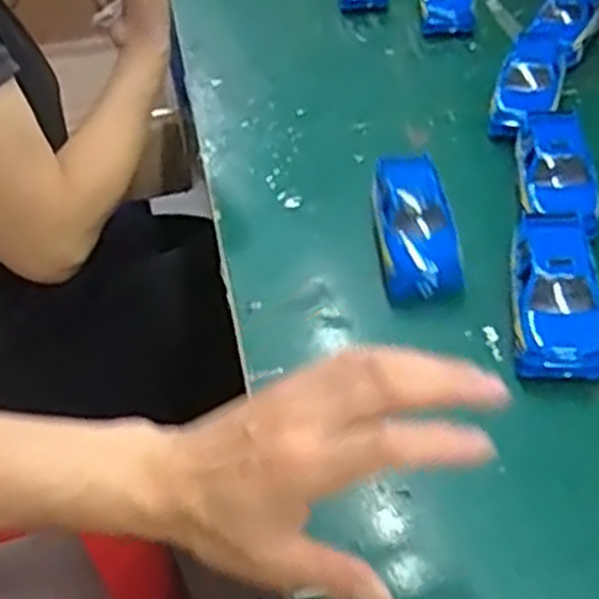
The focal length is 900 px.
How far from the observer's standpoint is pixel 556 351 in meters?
0.55

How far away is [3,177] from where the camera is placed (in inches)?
26.34

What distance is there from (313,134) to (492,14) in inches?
11.41

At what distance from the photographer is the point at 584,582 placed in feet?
1.43

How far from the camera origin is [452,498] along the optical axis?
1.555ft

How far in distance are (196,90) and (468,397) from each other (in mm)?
585

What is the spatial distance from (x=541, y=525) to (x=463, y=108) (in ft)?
1.49

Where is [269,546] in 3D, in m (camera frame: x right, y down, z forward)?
(-0.014, 0.113, 0.398)

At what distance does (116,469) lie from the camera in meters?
0.43

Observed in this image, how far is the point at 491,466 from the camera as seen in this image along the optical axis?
0.49m

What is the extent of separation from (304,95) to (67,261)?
280mm

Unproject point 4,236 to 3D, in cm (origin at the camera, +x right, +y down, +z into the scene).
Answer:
(-22.8, -4.6, 69.9)

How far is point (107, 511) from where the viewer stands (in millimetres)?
415

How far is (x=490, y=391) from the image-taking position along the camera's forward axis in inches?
16.11

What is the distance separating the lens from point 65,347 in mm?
991

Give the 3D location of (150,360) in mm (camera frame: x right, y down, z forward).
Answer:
(-169, 72, 1014)

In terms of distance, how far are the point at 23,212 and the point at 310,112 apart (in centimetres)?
28.6
